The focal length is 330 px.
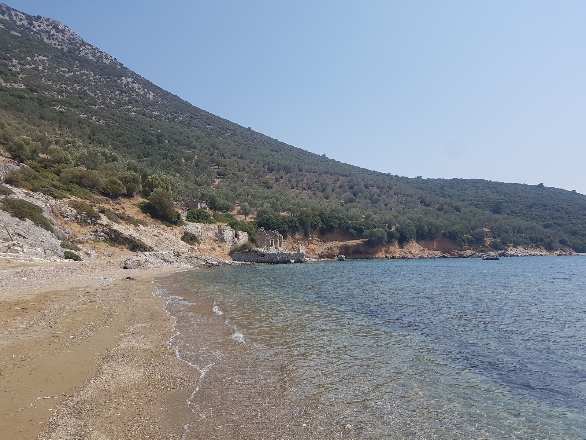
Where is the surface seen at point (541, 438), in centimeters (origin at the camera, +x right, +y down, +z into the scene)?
(367, 322, 486)

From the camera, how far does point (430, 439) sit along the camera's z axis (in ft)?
15.2

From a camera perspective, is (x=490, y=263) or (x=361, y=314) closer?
(x=361, y=314)

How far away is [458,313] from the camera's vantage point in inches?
543

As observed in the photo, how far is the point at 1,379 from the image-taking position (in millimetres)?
5246

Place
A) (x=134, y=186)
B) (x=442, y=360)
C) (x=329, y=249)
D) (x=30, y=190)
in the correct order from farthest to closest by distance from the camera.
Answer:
(x=329, y=249)
(x=134, y=186)
(x=30, y=190)
(x=442, y=360)

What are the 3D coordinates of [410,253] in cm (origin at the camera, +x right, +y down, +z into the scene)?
(2527, 721, 7088)

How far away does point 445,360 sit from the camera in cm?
796

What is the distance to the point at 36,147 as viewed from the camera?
38156mm

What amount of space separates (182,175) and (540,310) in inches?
2676

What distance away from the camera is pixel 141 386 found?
5852 millimetres

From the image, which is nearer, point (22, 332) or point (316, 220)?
point (22, 332)

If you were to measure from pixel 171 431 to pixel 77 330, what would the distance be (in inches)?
225

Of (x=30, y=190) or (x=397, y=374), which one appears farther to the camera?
(x=30, y=190)

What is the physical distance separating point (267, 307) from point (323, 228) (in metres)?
51.3

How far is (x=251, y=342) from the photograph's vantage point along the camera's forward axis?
356 inches

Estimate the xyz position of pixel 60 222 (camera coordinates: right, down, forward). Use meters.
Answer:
(-20.75, 0.21, 29.34)

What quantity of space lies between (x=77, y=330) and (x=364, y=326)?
850cm

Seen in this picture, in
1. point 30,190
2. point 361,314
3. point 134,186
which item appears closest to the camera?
point 361,314

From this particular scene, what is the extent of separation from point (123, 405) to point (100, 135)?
3050 inches

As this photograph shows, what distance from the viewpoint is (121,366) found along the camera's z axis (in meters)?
6.60

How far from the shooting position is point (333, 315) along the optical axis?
509 inches

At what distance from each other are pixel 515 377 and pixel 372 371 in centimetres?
307
